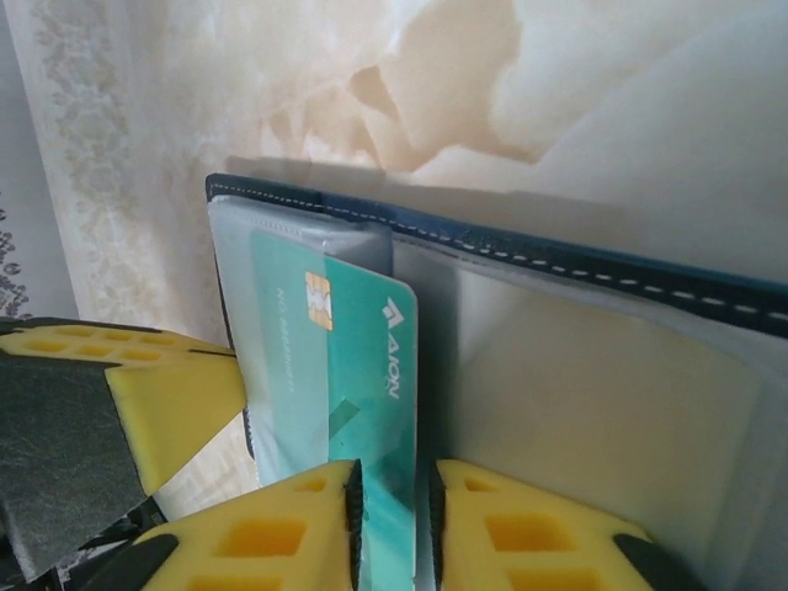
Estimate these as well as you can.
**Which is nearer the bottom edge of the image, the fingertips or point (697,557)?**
Point (697,557) is closer to the bottom edge than the fingertips.

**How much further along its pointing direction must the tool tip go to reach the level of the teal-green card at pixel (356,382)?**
1.0 centimeters forward.

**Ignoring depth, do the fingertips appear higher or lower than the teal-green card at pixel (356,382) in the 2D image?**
In the 2D image, the fingertips appear lower than the teal-green card at pixel (356,382).

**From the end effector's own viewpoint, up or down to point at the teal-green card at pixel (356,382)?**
Up in the wrist-cam view.

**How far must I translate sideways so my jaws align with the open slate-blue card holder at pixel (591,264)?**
2.7 centimeters right to line up with the open slate-blue card holder at pixel (591,264).

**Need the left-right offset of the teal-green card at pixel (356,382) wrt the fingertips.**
Should be 0.8 centimeters left.

